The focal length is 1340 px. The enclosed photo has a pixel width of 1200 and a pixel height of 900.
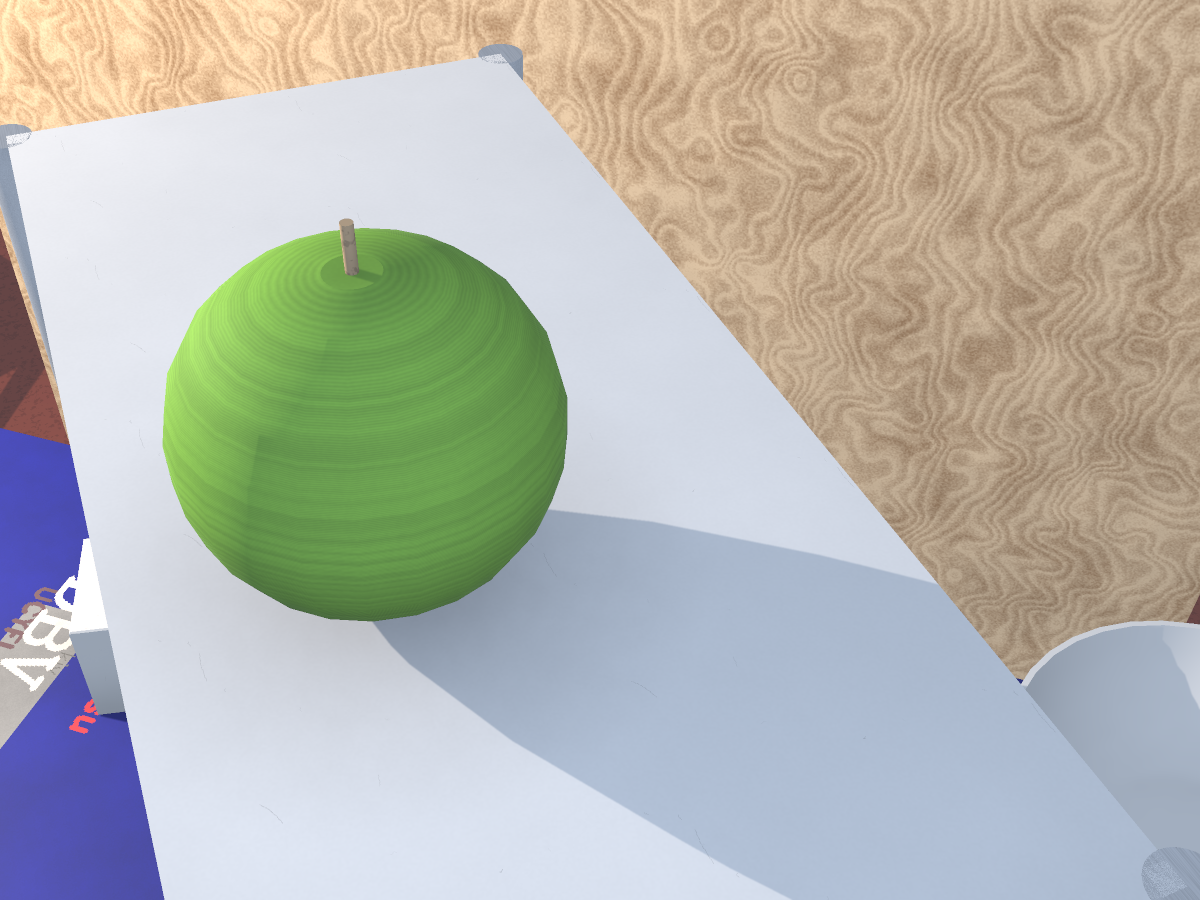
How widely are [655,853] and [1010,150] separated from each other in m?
0.74

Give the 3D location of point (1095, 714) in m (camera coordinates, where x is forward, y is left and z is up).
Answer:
(0.677, -0.250, -0.134)

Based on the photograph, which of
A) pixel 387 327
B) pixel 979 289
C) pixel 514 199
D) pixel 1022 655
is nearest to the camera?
pixel 387 327

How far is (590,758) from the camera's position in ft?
0.81

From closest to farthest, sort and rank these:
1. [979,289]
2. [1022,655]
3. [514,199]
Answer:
[514,199]
[979,289]
[1022,655]

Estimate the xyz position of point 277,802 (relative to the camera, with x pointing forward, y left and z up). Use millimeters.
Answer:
(239, 57, -63)

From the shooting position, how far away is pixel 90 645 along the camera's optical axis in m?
0.65

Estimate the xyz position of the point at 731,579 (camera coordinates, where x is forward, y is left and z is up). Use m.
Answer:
(0.282, -0.028, -0.027)

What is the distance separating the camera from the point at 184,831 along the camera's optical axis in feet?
0.77

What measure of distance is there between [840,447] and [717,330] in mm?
752

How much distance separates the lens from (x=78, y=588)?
66.6 centimetres

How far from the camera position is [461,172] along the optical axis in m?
0.40

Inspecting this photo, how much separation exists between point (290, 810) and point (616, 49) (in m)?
0.76

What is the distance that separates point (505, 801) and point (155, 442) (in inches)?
5.03

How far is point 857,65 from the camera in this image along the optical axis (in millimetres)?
873

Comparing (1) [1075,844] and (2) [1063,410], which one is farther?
(2) [1063,410]

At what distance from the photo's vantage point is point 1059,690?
667mm

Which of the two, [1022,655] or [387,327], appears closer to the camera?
[387,327]

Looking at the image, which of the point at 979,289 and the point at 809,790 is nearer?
the point at 809,790

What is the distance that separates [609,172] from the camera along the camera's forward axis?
0.98 metres

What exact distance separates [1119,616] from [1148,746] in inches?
17.81

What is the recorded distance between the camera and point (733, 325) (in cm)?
103.5

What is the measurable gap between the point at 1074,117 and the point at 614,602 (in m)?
0.69
